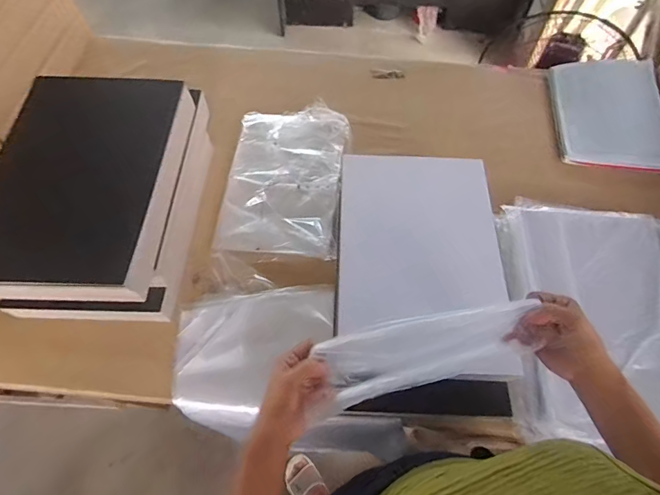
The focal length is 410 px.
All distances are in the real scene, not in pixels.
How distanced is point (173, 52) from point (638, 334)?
4.130ft

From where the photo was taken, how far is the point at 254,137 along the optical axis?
0.900 meters

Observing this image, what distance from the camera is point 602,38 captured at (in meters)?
1.932

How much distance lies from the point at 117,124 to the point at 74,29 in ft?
1.519

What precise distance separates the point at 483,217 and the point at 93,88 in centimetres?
72.4

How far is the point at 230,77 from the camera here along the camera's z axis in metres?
1.177

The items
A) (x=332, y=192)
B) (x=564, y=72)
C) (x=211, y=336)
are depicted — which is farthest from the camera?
(x=564, y=72)

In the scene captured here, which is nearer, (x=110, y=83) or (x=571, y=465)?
(x=571, y=465)

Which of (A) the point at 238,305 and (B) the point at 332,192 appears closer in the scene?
(A) the point at 238,305

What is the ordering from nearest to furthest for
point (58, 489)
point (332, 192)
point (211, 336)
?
point (211, 336)
point (332, 192)
point (58, 489)

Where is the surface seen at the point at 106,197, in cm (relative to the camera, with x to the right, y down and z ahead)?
(-40.9, -9.2, 76.5)

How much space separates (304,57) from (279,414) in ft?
3.142

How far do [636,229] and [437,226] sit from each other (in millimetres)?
383

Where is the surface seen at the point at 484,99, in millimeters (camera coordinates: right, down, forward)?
(380, -362, 989)

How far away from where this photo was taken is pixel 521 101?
94.1 centimetres

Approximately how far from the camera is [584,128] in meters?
0.976

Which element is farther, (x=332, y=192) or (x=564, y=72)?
(x=564, y=72)

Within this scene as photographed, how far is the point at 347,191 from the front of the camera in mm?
819

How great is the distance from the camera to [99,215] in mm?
752

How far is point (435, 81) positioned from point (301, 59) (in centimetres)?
36.3

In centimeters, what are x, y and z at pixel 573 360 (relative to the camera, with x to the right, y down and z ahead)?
(26.8, 12.4, 44.0)

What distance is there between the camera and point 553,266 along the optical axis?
0.727m

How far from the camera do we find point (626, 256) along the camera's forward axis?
0.737 metres
